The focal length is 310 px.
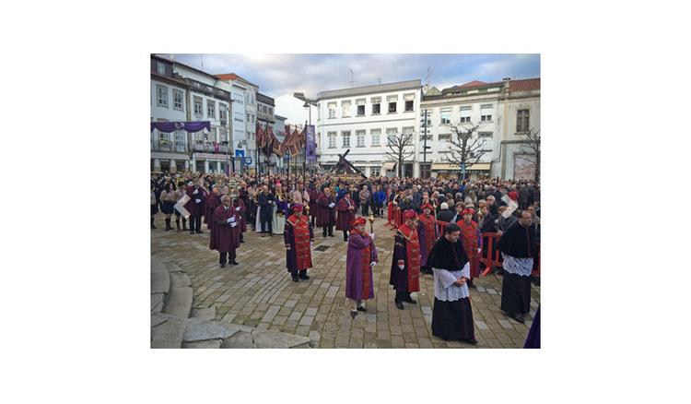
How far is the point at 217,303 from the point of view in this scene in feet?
13.7

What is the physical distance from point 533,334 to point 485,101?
276 cm

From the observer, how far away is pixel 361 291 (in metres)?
3.90

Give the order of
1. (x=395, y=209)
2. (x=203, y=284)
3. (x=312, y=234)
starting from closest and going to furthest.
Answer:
1. (x=203, y=284)
2. (x=312, y=234)
3. (x=395, y=209)

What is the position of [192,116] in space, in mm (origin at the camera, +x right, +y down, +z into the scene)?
(-1866, -1037, 3777)

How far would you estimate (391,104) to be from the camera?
5.00 metres

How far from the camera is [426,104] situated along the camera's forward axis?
16.4 feet

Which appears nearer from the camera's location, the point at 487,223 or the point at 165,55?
the point at 165,55

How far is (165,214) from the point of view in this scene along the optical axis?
725 centimetres

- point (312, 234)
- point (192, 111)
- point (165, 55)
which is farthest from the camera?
point (312, 234)

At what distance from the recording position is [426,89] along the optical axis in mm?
4234

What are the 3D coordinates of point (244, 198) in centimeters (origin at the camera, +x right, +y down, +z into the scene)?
(-307, -10, 945)

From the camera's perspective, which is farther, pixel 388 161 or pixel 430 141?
pixel 388 161

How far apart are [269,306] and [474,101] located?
155 inches

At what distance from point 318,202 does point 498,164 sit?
5261mm

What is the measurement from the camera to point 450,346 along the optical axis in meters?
3.32

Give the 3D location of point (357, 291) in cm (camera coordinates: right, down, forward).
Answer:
(14, 111, 387)

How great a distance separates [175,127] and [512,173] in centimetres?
415

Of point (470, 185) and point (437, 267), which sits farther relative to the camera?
point (470, 185)

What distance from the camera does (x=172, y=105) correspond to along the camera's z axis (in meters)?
3.57

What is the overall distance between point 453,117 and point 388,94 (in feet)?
3.47

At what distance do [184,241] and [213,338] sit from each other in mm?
4271

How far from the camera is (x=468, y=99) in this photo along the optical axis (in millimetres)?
4289
